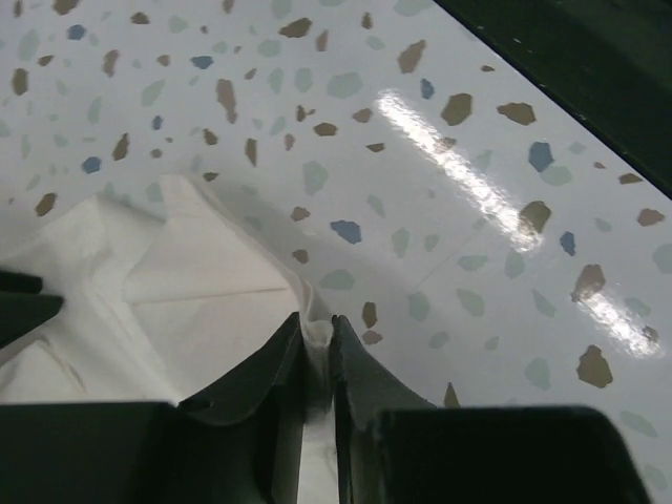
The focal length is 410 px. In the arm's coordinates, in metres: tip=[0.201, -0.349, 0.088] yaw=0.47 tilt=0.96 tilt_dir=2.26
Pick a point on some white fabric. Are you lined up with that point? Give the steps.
White fabric: at (171, 301)
Going straight down, the gripper lands at: (367, 311)
Error right in the picture ~ -0.116 m
Error up in the picture ~ 0.004 m
Picture right, in the arm's axes = (cos(yaw), sin(yaw)) = (cos(0.47), sin(0.47)) = (0.892, 0.453)
Picture up, in the arm's axes = (-sin(yaw), cos(yaw)) = (-0.453, 0.892)
Move = error right * picture right + error up * picture up = -0.116 * (0.892, 0.453) + 0.004 * (-0.453, 0.892) = (-0.105, -0.049) m
Target = tip + move = (0.201, -0.349) + (-0.105, -0.049) = (0.096, -0.398) m
Length of the move = sqrt((-0.105)**2 + (-0.049)**2) = 0.116 m
Lined up (within 0.02 m)? 0.116 >= 0.02, so no
